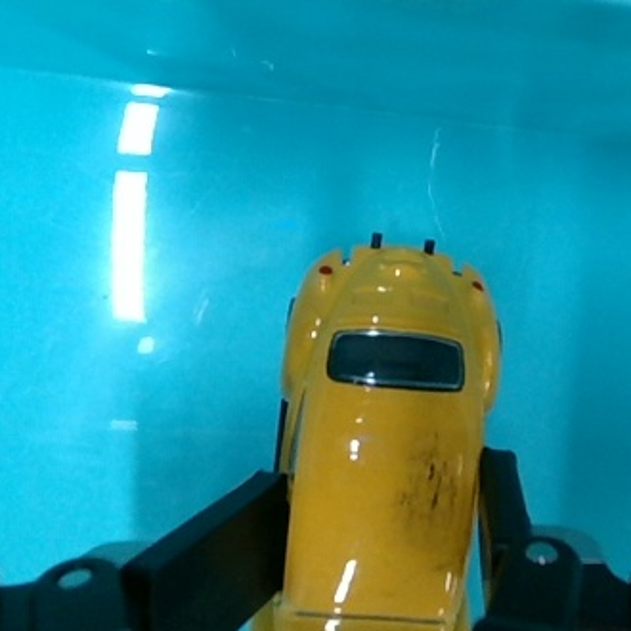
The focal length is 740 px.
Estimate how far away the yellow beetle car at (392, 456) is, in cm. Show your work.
Actual size ~ 4.1 cm
Opposite edges: (280, 444), (476, 466)
Apparent size = sqrt((476 - 280)**2 + (466 - 444)**2) = 197 px
Distance from the camera = focal length * actual size / apparent size = 740 * 4.1 / 197 = 15.4 cm
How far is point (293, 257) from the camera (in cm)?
18.8
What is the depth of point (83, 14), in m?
0.13
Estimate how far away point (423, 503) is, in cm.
14.0
